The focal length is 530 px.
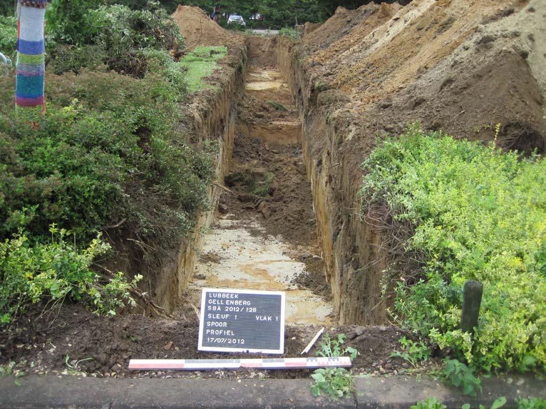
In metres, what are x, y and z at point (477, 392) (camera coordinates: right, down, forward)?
(1.10, 1.01, 2.85)

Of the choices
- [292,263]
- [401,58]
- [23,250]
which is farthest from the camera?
[401,58]

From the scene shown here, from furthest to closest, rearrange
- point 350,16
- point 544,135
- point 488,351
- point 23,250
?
point 350,16 > point 544,135 > point 23,250 > point 488,351

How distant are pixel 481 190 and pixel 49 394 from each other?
354 centimetres

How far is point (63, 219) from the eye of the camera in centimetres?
414

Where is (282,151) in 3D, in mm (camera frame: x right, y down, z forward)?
(252, -1365, 13570)

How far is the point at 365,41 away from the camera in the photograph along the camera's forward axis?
14297 mm

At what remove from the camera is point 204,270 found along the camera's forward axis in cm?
775

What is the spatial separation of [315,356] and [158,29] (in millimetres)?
12448

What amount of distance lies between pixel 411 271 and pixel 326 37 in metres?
16.7

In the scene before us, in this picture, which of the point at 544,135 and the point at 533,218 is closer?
the point at 533,218

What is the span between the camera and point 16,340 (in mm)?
3146

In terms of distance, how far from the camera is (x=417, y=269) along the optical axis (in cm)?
387

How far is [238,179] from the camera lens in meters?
11.2

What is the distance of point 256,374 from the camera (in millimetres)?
3027

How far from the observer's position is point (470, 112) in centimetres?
665

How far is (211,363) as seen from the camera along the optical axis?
3062mm

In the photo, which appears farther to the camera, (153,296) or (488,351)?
(153,296)

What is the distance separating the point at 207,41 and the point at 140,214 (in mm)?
17806

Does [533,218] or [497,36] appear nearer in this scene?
[533,218]

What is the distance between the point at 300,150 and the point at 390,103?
224 inches

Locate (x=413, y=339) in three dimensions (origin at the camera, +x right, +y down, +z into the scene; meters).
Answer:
(0.87, 0.84, 3.27)

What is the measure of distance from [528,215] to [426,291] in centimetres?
113
